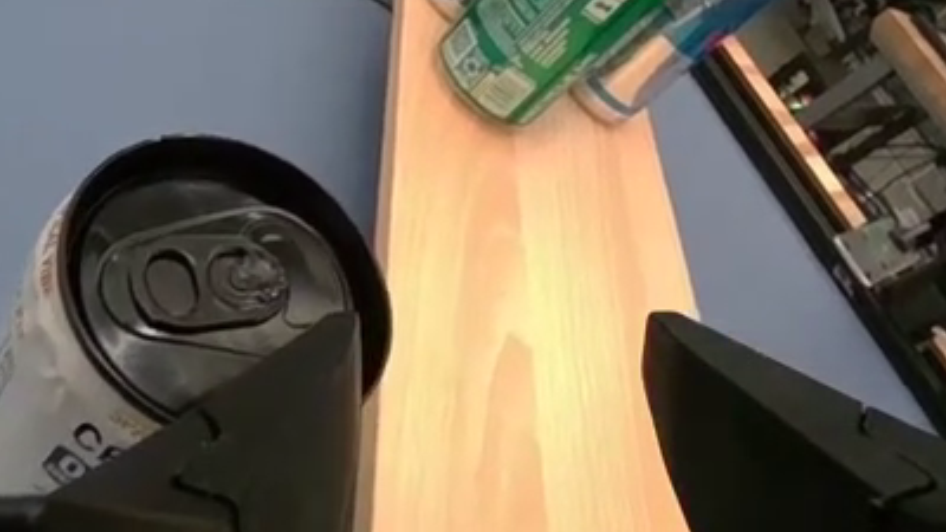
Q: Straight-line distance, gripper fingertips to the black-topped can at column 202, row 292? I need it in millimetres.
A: 45 millimeters
